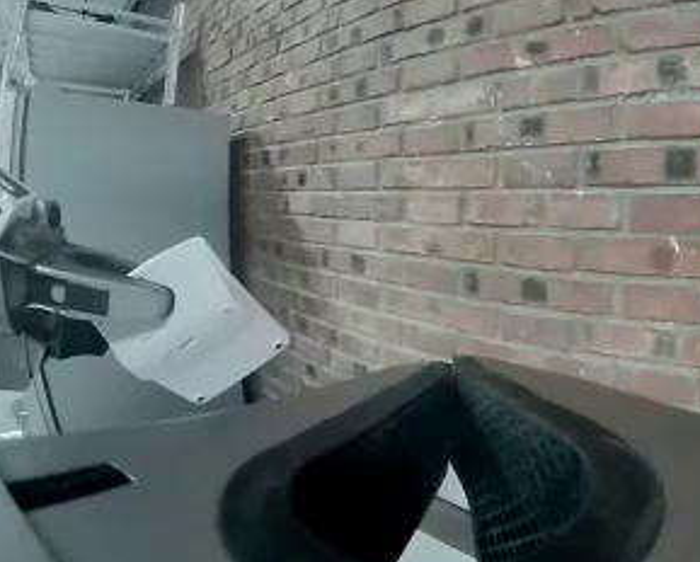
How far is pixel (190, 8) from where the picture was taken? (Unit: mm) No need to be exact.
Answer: about 1343 millimeters
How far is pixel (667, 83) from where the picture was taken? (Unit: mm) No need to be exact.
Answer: about 285 millimeters
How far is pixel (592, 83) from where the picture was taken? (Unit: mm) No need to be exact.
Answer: about 354 millimeters
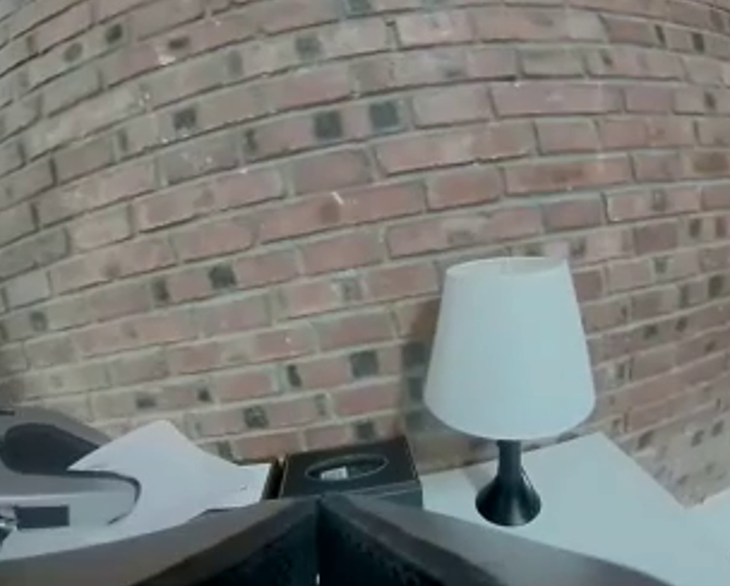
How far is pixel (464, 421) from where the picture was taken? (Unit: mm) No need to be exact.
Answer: about 394 millimeters
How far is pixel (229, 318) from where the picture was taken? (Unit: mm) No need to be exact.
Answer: about 525 millimeters
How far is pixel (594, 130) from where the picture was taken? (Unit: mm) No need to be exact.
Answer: about 517 millimeters
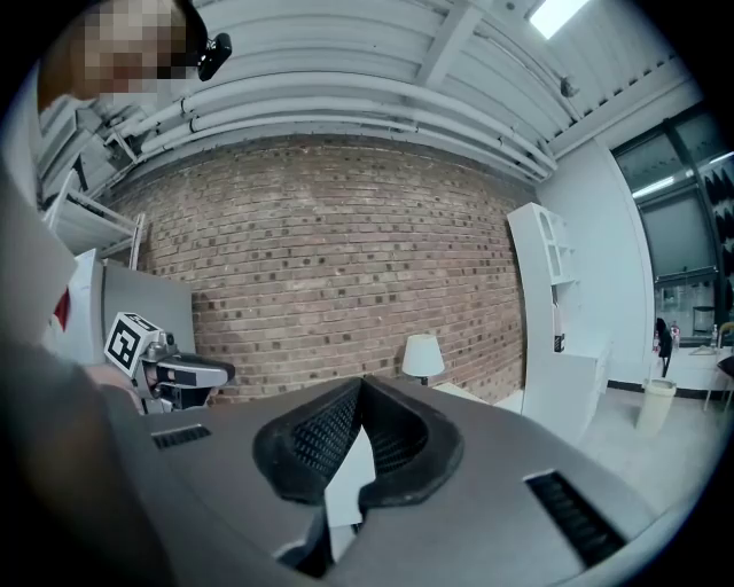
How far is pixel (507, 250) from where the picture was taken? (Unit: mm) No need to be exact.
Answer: about 1223 millimeters
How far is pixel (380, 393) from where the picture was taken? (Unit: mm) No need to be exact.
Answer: about 83 millimeters
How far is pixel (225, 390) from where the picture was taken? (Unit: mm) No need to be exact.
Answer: about 718 millimeters
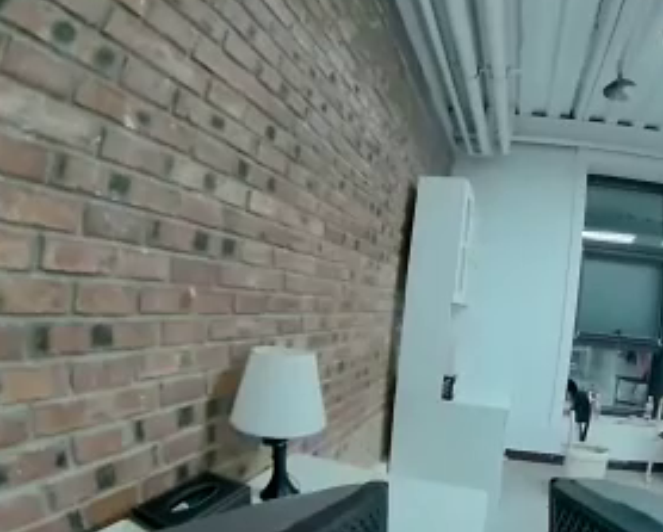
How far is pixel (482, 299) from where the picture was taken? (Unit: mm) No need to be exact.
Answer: about 2683 millimeters
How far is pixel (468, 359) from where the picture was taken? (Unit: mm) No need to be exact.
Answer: about 2676 millimeters
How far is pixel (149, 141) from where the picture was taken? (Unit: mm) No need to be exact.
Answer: about 641 millimeters
